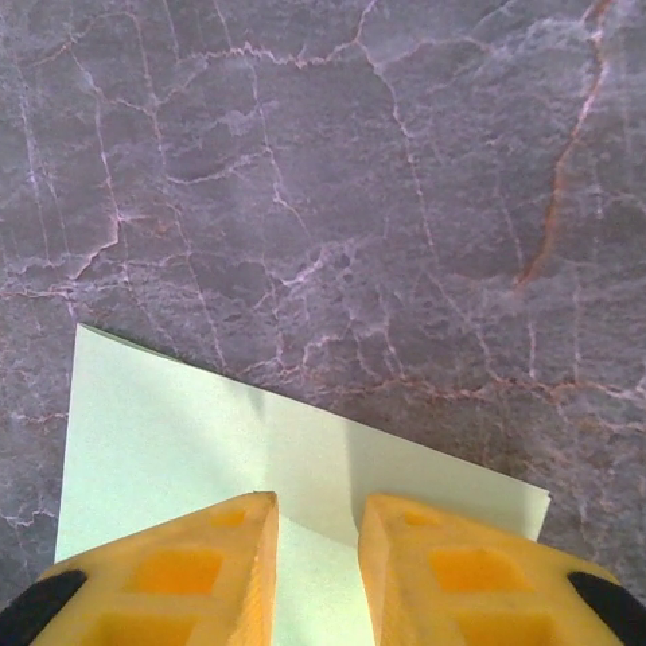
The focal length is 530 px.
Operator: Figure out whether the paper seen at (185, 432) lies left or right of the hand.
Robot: To line up with the paper seen at (185, 432), the gripper must shift left.
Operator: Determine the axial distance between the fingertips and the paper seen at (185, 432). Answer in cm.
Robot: The remaining forward travel before the fingers are even with the paper seen at (185, 432) is 1.7 cm.
